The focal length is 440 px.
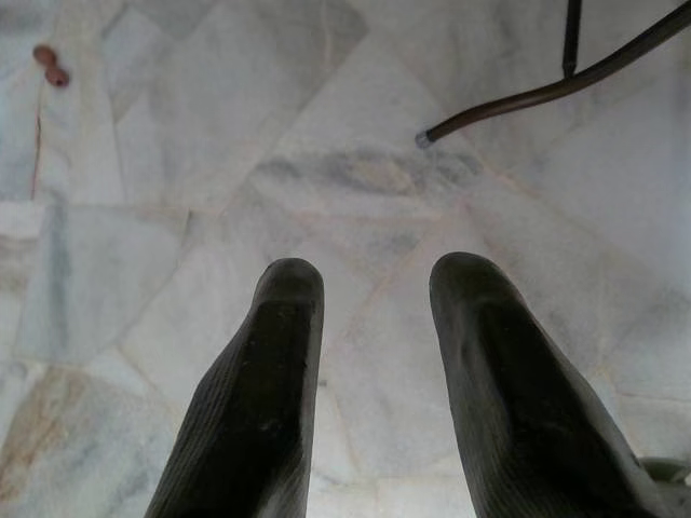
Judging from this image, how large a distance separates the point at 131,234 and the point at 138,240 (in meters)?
0.02

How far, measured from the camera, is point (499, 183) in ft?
2.29

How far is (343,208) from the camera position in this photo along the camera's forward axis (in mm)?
754

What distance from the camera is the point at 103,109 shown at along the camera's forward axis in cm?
91.9

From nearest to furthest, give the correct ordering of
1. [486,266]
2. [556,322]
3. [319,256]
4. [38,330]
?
[486,266]
[556,322]
[319,256]
[38,330]

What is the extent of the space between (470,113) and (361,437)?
1.666 feet

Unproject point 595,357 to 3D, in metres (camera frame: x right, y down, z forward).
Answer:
(0.346, 0.132, 0.625)

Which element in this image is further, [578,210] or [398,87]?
[398,87]

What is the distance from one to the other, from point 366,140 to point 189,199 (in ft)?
1.13

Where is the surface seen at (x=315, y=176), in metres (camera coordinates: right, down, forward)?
(-0.054, -0.148, 0.780)

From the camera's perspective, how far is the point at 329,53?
0.83 meters

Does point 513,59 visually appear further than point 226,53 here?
No

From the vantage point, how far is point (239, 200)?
0.81 metres

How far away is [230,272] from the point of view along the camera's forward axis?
2.581 ft

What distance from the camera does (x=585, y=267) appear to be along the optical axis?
0.65 metres

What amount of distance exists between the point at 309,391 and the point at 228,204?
2.568ft

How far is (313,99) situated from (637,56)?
0.50m

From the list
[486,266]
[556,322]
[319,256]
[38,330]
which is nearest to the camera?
[486,266]

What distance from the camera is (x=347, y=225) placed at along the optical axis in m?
0.75

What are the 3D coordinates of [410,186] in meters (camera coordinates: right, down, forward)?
(0.104, -0.124, 0.733)

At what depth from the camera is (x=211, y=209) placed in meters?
0.82

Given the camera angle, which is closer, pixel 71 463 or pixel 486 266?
pixel 486 266

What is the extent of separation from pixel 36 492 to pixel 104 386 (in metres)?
0.21
